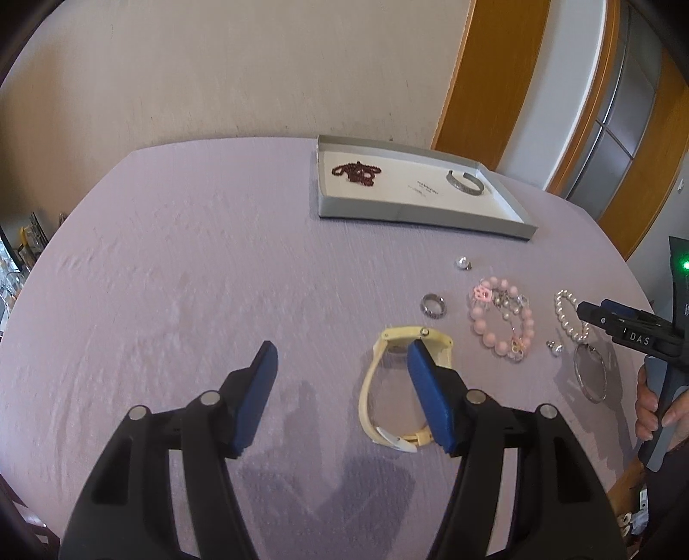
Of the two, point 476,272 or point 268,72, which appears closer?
point 476,272

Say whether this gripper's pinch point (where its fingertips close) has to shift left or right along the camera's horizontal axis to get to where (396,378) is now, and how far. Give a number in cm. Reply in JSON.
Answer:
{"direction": "right", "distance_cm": 3.6}

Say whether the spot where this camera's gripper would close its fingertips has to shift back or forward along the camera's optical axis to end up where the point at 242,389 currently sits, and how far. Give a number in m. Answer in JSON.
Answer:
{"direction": "back", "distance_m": 0.051}

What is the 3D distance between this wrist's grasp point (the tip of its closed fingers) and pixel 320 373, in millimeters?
42

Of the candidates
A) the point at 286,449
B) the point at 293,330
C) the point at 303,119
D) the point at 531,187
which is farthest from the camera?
the point at 531,187

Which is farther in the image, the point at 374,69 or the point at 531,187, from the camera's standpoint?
the point at 531,187

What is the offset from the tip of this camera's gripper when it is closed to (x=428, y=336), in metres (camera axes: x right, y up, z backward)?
(0.051, 0.003, -0.018)

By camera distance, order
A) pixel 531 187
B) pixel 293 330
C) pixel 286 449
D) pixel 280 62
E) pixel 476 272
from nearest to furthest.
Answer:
1. pixel 286 449
2. pixel 293 330
3. pixel 476 272
4. pixel 280 62
5. pixel 531 187

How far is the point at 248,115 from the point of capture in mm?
384

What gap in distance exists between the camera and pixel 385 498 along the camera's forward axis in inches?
4.47

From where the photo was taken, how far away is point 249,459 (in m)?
0.120

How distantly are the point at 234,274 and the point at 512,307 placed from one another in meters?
0.255

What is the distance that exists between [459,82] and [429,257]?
14.20 inches

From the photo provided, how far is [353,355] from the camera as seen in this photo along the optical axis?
17.3cm

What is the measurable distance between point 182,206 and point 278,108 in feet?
0.867

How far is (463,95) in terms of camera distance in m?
0.354

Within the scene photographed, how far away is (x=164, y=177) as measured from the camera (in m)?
0.293

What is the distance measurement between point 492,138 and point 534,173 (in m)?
0.182

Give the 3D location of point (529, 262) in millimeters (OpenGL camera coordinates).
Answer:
(237, 24, -276)

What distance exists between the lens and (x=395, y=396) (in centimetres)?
15.8

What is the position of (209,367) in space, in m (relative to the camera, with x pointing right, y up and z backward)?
(-0.087, -0.056, -0.151)

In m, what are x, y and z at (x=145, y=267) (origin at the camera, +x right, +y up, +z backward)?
(-0.180, 0.013, -0.193)

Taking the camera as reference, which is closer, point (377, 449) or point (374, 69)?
point (377, 449)

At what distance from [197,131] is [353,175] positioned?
32.8cm

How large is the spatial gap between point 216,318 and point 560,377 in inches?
11.96

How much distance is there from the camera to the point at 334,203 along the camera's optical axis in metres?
0.248

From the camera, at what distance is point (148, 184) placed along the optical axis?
0.916 feet
